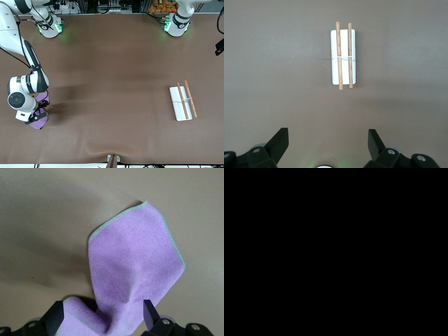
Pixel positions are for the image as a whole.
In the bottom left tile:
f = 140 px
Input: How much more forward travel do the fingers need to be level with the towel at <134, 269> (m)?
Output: 0.026 m.
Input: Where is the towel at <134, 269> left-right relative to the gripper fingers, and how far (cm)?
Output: Right: 4.1 cm.
